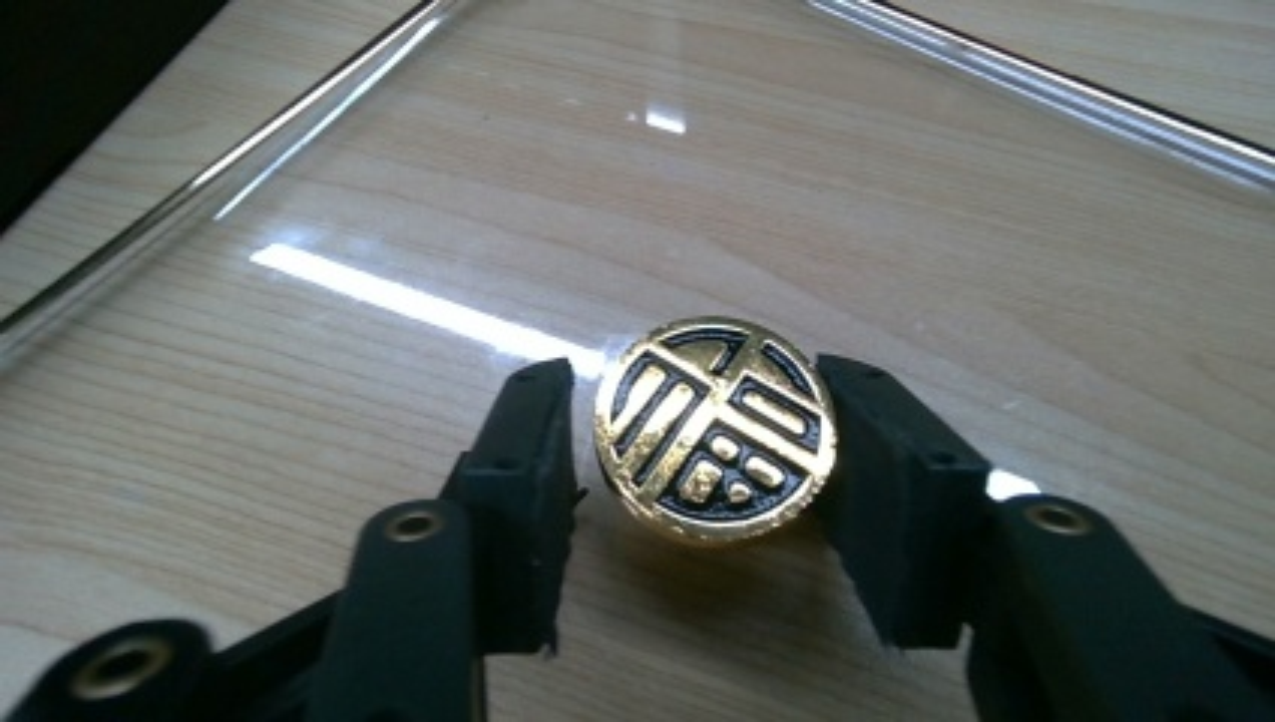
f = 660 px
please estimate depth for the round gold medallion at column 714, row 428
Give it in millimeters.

85 mm.

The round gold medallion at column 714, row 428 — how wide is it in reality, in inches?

1.2 in.

